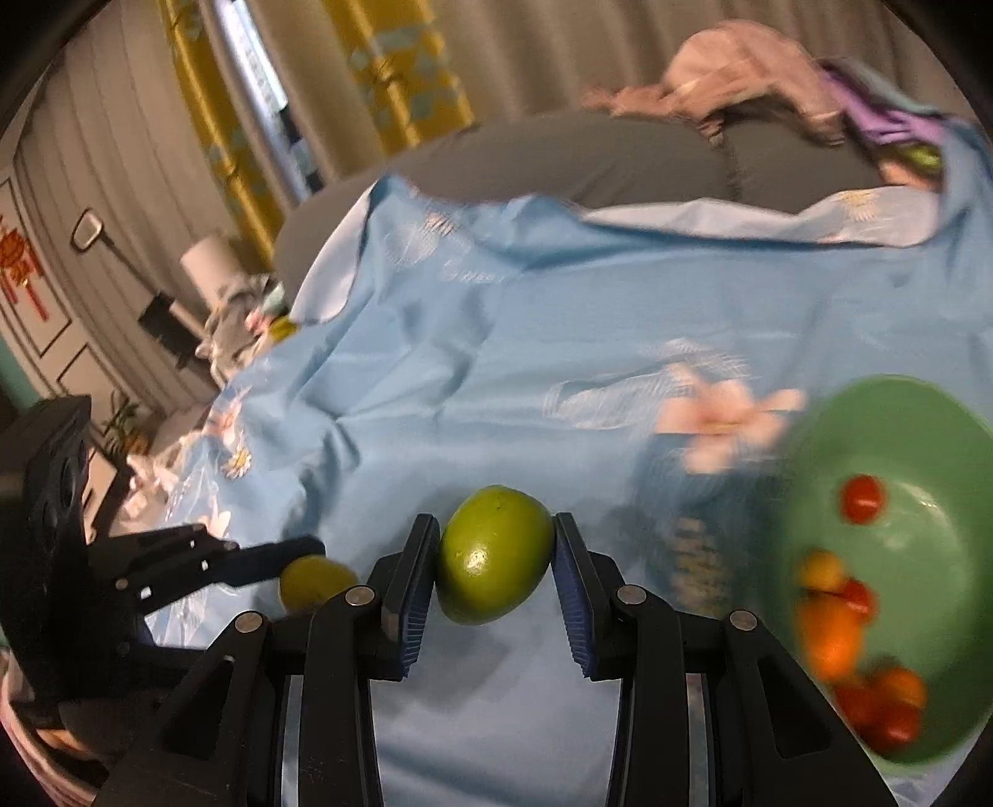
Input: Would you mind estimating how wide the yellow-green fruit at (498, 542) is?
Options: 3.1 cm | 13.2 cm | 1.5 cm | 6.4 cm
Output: 3.1 cm
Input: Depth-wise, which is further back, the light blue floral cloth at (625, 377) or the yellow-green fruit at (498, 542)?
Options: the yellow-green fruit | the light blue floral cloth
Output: the light blue floral cloth
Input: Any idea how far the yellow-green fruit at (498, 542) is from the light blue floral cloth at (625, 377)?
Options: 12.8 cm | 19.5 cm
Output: 19.5 cm
